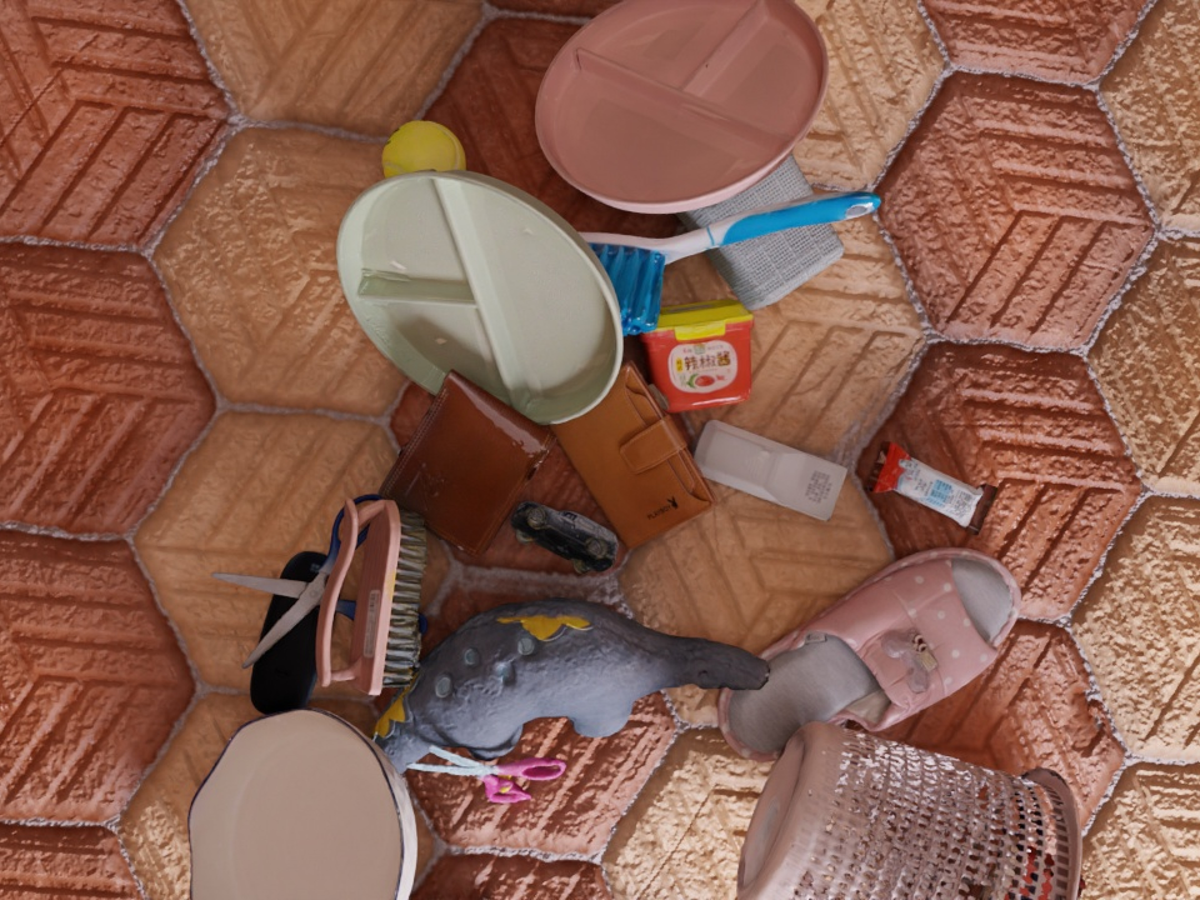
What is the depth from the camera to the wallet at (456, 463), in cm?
90.6
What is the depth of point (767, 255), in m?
0.869
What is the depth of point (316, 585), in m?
0.898
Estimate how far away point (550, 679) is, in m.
0.852
